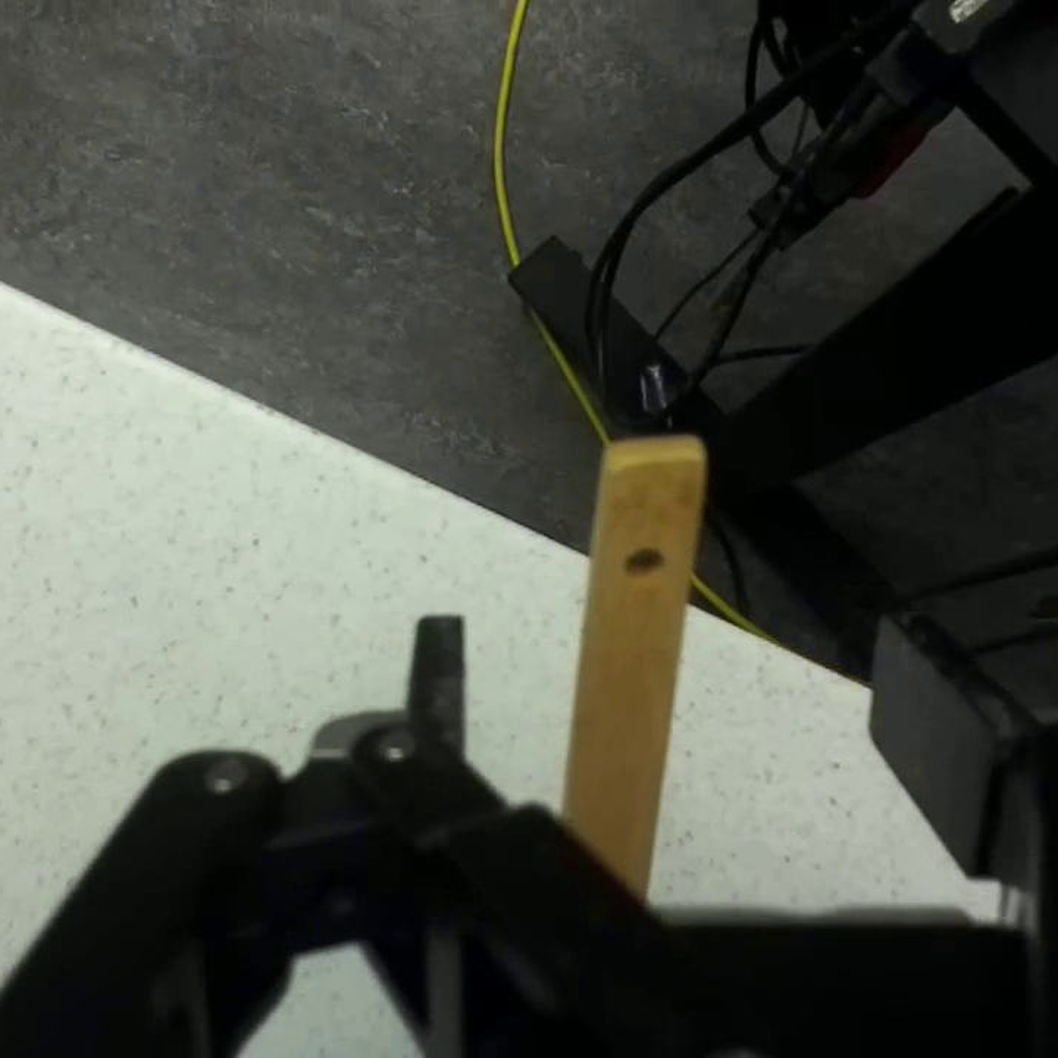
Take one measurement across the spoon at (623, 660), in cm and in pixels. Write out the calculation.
True size ≈ 1.3 cm
Endpoints: (577, 655), (680, 668)
Size in pixels = √((680 - 577)² + (668 - 655)²) = 104 px
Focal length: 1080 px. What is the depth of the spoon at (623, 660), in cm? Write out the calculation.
Distance from the camera = focal length × true size / size in pixels = 1080 × 1.3 / 104 = 13.5 cm
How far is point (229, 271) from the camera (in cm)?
118.0
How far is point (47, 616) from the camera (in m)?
0.297
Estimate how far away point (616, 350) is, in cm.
111.2
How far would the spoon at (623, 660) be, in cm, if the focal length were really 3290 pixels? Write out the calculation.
Distance from the camera = focal length × true size / size in pixels = 3290 × 1.3 / 104 = 41.1 cm
